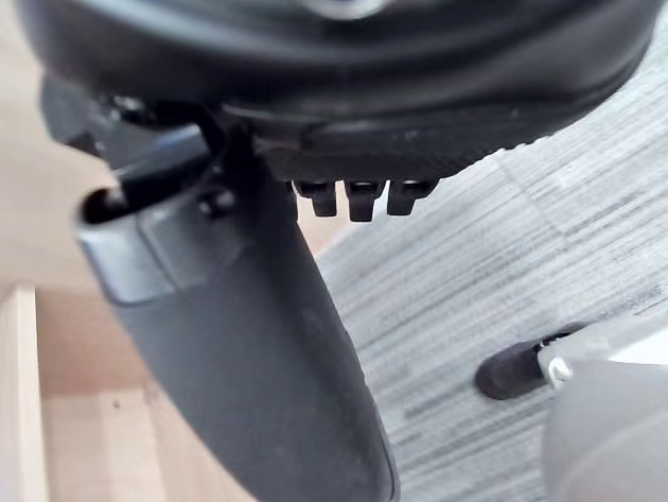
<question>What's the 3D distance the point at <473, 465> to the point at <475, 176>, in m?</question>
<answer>I get 0.501m.</answer>
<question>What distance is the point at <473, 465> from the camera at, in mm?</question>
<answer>508mm.</answer>
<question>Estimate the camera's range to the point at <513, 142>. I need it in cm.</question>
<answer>Approximately 7.1cm.</answer>
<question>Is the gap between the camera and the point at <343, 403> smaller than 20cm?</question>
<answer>Yes</answer>
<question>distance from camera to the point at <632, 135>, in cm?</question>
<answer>The camera is 50.2cm from the point at <632, 135>.</answer>
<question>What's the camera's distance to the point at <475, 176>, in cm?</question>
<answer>It's 60.7cm away.</answer>
